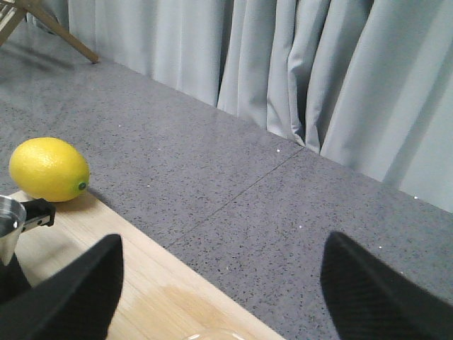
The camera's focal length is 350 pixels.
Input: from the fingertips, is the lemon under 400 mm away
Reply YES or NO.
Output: YES
